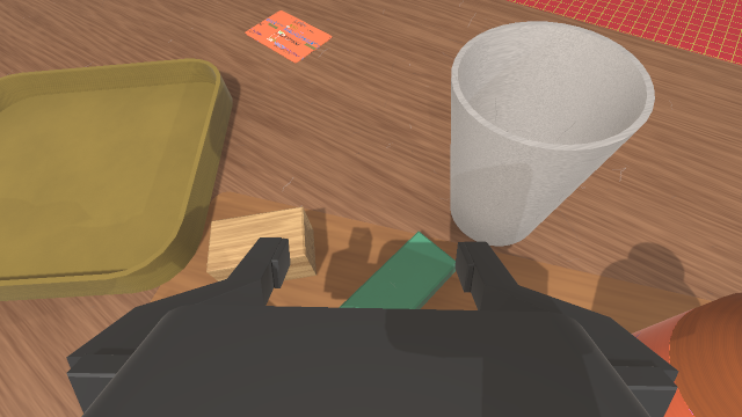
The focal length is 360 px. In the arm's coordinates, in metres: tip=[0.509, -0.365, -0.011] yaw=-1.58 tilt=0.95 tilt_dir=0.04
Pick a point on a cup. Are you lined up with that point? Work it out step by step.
Cup: pixel (540, 104)
Where the gripper would land if it went straight down: (381, 310)
Offset right in the picture ~ 0.097 m
Offset up in the picture ~ 0.109 m
Picture right, in the arm's axes = (cos(yaw), sin(yaw)) = (cos(-1.58), sin(-1.58)) = (-0.009, -1.000)
Picture up, in the arm's axes = (-sin(yaw), cos(yaw)) = (1.000, -0.009)
Move = offset right * picture right + offset up * picture up = 0.097 * (-0.009, -1.000) + 0.109 * (1.000, -0.009) = (0.108, -0.098) m
Goal = tip + move = (0.509, -0.365) + (0.108, -0.098) = (0.617, -0.463) m
Length of the move = sqrt(0.108**2 + (-0.098)**2) = 0.146 m
Lined up (within 0.02 m)? 0.146 >= 0.02, so no
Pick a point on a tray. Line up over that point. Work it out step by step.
Tray: pixel (106, 175)
Where the gripper would land if it went straight down: (381, 310)
Offset right in the picture ~ -0.229 m
Offset up in the picture ~ 0.115 m
Picture right, in the arm's axes = (cos(yaw), sin(yaw)) = (cos(-1.58), sin(-1.58)) = (-0.009, -1.000)
Picture up, in the arm's axes = (-sin(yaw), cos(yaw)) = (1.000, -0.009)
Move = offset right * picture right + offset up * picture up = -0.229 * (-0.009, -1.000) + 0.115 * (1.000, -0.009) = (0.117, 0.228) m
Goal = tip + move = (0.509, -0.365) + (0.117, 0.228) = (0.626, -0.137) m
Length of the move = sqrt(0.117**2 + 0.228**2) = 0.256 m
Lined up before the move (within 0.02 m)? 0.256 >= 0.02, so no
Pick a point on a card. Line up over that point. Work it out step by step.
Card: pixel (289, 36)
Where the gripper would land if it went straight down: (381, 310)
Offset right in the picture ~ -0.101 m
Offset up in the picture ~ 0.298 m
Picture right, in the arm's axes = (cos(yaw), sin(yaw)) = (cos(-1.58), sin(-1.58)) = (-0.009, -1.000)
Picture up, in the arm's axes = (-sin(yaw), cos(yaw)) = (1.000, -0.009)
Move = offset right * picture right + offset up * picture up = -0.101 * (-0.009, -1.000) + 0.298 * (1.000, -0.009) = (0.299, 0.098) m
Goal = tip + move = (0.509, -0.365) + (0.299, 0.098) = (0.808, -0.267) m
Length of the move = sqrt(0.299**2 + 0.098**2) = 0.315 m
Lined up before the move (within 0.02 m)? 0.315 >= 0.02, so no
